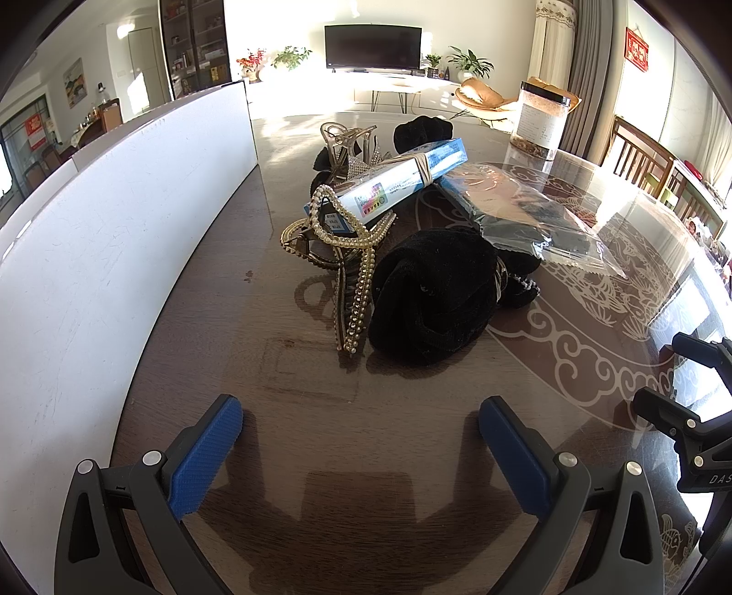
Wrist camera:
Question: Point (382, 77) — depth (m)? Digits only.
Answer: 1.831

Question: What's the depth to point (270, 210) (m)? Digits only.
Answer: 0.208

Question: Kindly provide the distance between point (494, 303) and point (270, 210). In m, please. Digits only.
Answer: 0.179

Question: camera to point (350, 321) distance pls
In m, please. Digits only.
Answer: 0.127

Question: Does point (367, 423) appear closer to the camera than point (233, 102) in this picture?
Answer: Yes.

Question: Could you estimate how far point (519, 416) is from the camera (m)? Digits only.
Answer: 0.112

Question: Tell me the distance from the viewpoint to point (494, 303). In m, please. Digits only.
Answer: 0.122

Question: If I drew a straight line from point (382, 77) to point (519, 416), how long would it be (m)? Digits only.
Answer: 2.782

